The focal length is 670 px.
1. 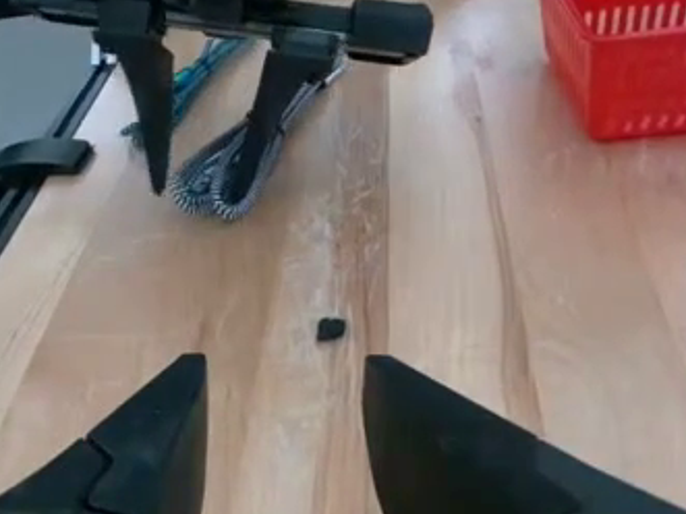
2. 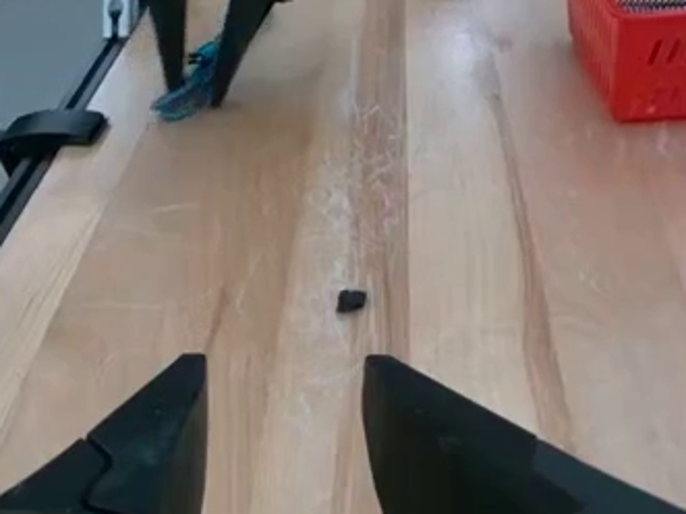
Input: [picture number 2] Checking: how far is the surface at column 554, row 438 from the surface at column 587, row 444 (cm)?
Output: 0.9 cm
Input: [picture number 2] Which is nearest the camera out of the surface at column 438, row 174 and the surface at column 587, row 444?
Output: The surface at column 587, row 444
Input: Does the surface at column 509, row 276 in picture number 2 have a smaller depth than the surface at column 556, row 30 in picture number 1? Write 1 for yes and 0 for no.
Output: 1
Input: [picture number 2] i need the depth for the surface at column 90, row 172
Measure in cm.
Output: 32.9 cm
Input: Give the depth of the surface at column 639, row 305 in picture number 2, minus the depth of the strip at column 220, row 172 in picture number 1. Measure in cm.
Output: -6.5 cm
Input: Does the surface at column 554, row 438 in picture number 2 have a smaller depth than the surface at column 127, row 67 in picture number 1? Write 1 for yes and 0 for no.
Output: 1
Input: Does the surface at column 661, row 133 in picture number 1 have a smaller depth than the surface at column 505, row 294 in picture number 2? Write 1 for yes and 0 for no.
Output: 0
